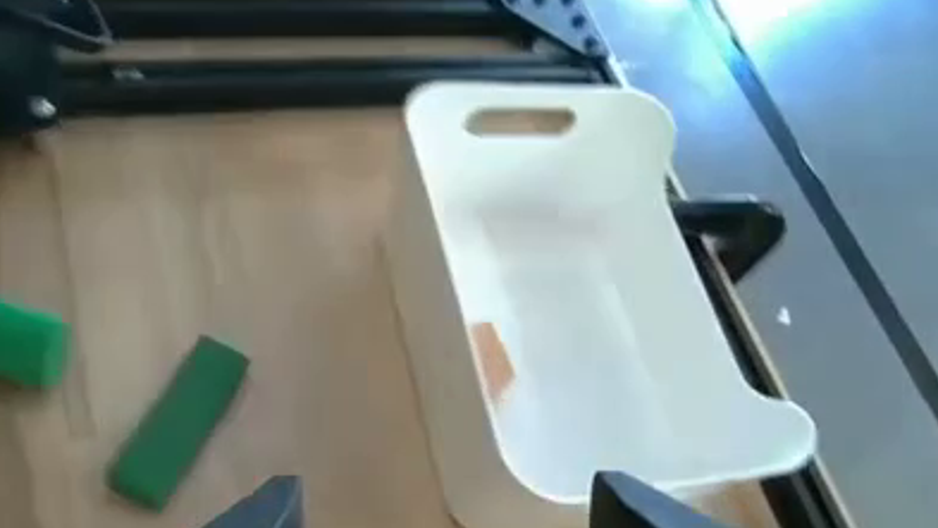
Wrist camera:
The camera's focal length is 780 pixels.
Q1. Turned upside down by a half turn, would the image show the green bar in its left half? Format: JSON
A1. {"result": "no"}

Q2. For someone standing behind the camera and looking the same way, is the green bar to their left or right? Format: JSON
A2. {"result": "left"}

